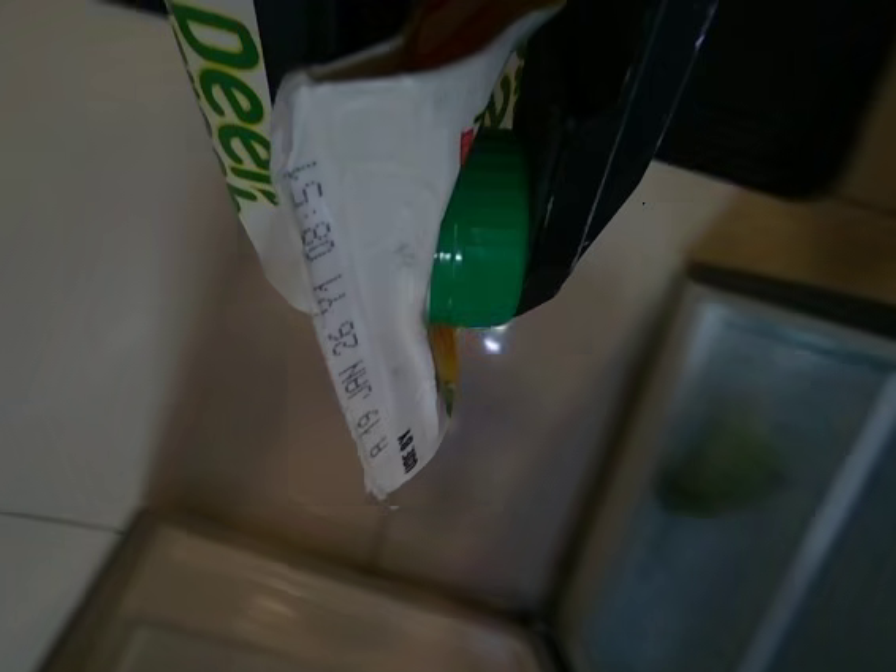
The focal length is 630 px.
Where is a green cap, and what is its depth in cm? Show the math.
Pixel: (478, 268)
Edge pixels: (469, 326), (502, 129)
Apparent size = sqrt((502 - 469)^2 + (326 - 129)^2) = 200 px
Physical size: about 2.4 cm
Depth = focal length * physical size / apparent size = 630 * 2.4 / 200 = 7.6 cm
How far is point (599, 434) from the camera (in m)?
0.82
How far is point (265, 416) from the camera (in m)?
0.78
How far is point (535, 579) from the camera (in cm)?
87.6
